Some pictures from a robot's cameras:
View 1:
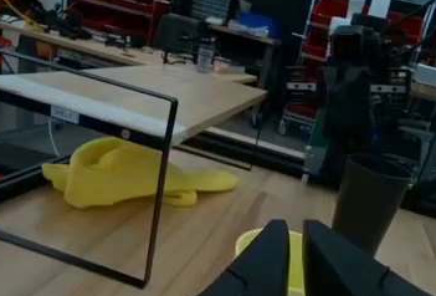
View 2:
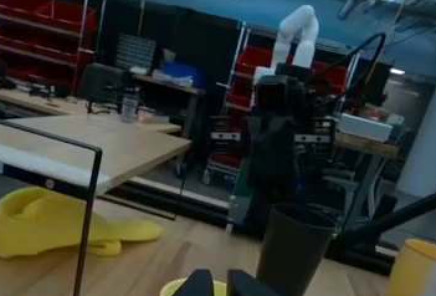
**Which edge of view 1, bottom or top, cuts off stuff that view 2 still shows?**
Top.

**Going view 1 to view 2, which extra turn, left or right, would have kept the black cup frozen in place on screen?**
Left.

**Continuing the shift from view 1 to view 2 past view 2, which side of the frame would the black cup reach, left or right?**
Left.

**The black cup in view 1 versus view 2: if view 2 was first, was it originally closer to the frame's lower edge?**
Yes.

